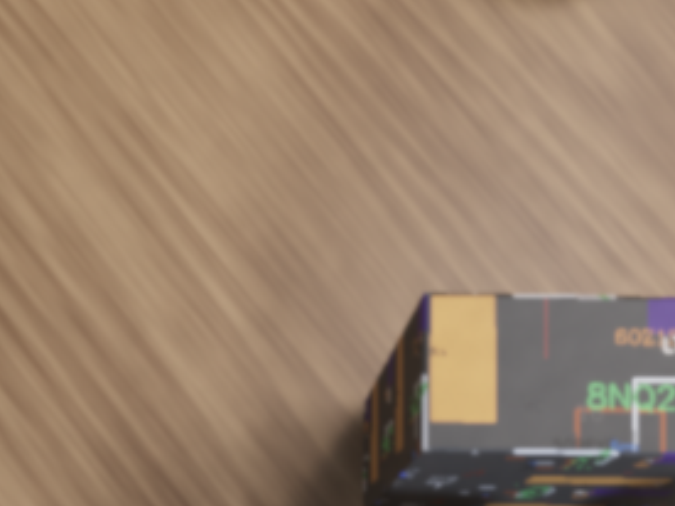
I'd like to know the distance between the box at column 587, row 406 and the surface at column 273, row 18. Measure in centimetres.

24.4 cm

How far does the camera sit from the box at column 587, row 406 (centimetres)?

43.3 cm

Give the depth of the surface at column 543, row 472 relative to the camera. Measure in centimetres.

47.1 cm

How far back from the lens is the surface at column 273, row 18 (centimetres)?

63.5 cm

Estimate how far from the lens the surface at column 55, row 173 is. Measure in centimetres.

61.9 cm

Out of the surface at column 499, row 401 and the surface at column 214, row 168, which is closer in?

The surface at column 499, row 401

Taking depth into account, what's the distance between the surface at column 499, row 401 and the surface at column 543, row 472 (centimetres)?

4.6 cm

